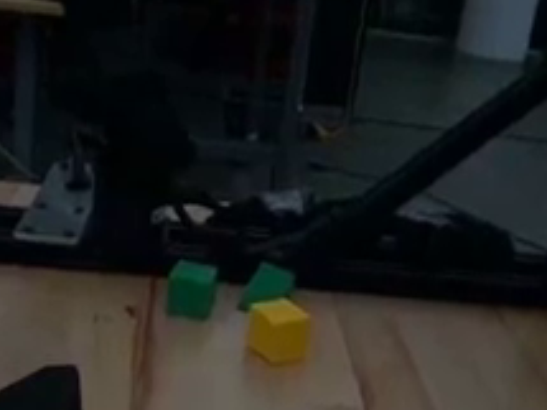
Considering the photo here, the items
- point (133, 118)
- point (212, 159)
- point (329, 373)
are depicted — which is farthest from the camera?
point (212, 159)

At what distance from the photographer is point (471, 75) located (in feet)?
18.015

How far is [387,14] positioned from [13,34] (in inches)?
116.56

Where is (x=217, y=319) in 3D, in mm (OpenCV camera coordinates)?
(-40, 83, 590)

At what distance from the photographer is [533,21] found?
5373mm

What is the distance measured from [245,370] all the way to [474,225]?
11.96 inches

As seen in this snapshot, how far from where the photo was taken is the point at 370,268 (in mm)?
668

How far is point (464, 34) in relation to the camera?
5426mm

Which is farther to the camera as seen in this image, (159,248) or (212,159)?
(212,159)

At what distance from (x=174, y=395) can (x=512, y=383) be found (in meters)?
0.232

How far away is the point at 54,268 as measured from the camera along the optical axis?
24.98 inches

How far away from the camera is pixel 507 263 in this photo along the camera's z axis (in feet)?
2.316

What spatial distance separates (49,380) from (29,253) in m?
0.557

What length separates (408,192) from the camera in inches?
25.25

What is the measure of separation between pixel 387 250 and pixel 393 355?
0.143 metres

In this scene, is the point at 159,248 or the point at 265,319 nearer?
the point at 265,319

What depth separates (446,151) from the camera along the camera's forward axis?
631 millimetres

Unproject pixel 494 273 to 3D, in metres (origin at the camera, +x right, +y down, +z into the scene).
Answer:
(0.187, 0.058, 0.692)

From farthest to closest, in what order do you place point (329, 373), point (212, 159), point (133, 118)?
point (212, 159) > point (133, 118) > point (329, 373)

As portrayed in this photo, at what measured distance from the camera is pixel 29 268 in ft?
2.064

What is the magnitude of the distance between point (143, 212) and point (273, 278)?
0.389 feet

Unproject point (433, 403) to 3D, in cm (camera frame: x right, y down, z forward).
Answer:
(10.2, 12.6, 51.6)
